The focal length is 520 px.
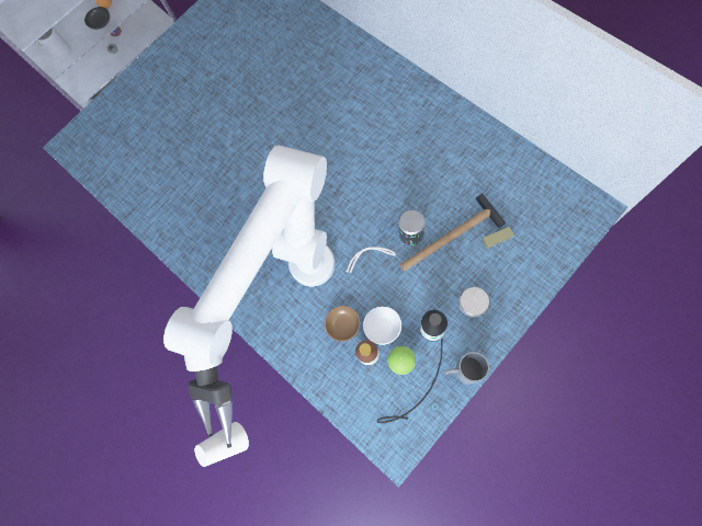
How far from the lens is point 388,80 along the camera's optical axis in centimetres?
168.8

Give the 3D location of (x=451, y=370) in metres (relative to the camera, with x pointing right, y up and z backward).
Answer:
(0.256, -0.275, -1.322)

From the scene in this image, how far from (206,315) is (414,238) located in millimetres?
620

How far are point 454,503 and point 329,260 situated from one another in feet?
3.777

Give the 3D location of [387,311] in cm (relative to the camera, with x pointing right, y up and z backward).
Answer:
(10.3, -13.7, -146.0)

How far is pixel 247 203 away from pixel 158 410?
3.696ft

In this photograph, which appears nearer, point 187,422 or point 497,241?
point 497,241

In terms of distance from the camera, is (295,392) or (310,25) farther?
(295,392)

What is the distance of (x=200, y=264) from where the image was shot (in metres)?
1.581

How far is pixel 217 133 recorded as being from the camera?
5.585 feet

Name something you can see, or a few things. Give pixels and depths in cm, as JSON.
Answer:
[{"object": "can", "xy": [411, 227], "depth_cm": 142.6}, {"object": "hammer", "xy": [457, 231], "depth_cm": 149.6}, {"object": "bottle", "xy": [368, 352], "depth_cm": 131.9}]

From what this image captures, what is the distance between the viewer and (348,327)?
147.6cm

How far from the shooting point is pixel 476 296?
143.0cm

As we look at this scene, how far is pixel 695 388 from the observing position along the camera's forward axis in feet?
6.613

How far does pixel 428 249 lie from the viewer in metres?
1.491

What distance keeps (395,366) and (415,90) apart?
0.885 metres

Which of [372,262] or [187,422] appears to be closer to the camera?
[372,262]

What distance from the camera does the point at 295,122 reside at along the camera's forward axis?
5.520 feet
